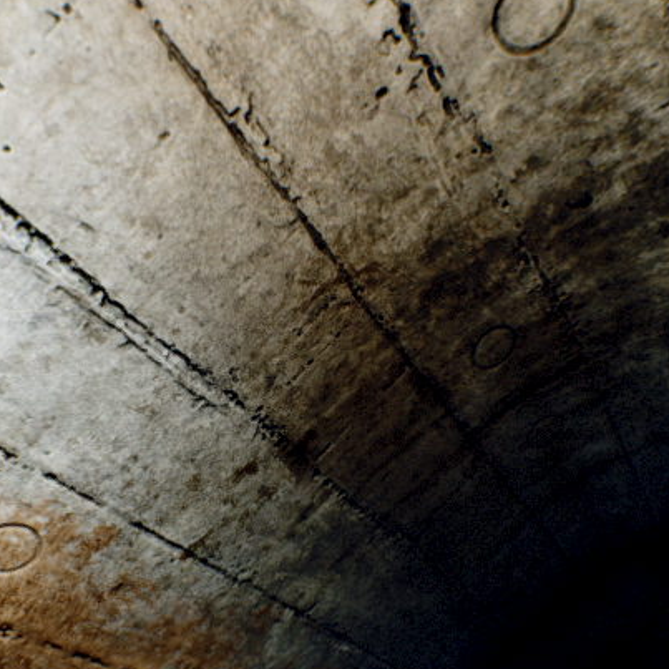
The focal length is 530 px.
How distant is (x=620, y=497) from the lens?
1.84 m

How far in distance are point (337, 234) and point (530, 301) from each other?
508 mm

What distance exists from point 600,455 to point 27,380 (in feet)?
5.21

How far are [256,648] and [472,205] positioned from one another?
1.21 metres

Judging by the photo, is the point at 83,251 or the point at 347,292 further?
the point at 347,292

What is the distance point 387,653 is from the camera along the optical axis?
5.35 ft

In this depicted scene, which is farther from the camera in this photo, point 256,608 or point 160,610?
point 256,608

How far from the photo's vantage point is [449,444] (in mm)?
1429

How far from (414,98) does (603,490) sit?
142 centimetres

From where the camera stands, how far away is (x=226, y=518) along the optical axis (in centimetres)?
115

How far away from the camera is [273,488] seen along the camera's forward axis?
46.8 inches

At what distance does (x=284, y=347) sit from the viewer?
109 cm

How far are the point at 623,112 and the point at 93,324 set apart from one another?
0.99 m

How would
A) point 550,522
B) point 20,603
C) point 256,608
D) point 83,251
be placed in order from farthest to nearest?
point 550,522
point 256,608
point 20,603
point 83,251

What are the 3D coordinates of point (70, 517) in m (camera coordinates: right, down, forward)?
(-0.52, 0.36, 0.95)

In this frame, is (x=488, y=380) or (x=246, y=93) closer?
(x=246, y=93)

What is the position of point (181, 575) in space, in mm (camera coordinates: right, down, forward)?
(-351, 556, 1129)

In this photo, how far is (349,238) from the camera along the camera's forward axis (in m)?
1.07

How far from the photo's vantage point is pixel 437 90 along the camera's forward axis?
0.99 meters

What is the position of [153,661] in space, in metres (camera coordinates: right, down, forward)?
(-0.44, 0.80, 1.16)

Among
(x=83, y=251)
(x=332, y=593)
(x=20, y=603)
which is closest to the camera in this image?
(x=83, y=251)

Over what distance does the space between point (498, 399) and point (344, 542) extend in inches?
21.5

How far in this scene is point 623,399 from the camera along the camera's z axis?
5.11 ft
